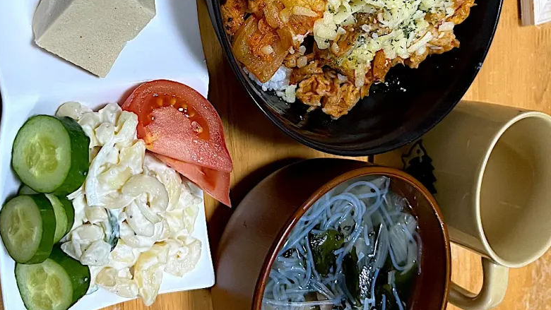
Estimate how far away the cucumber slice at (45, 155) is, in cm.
32.0
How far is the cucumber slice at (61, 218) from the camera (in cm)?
32.5
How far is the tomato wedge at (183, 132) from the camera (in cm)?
35.4
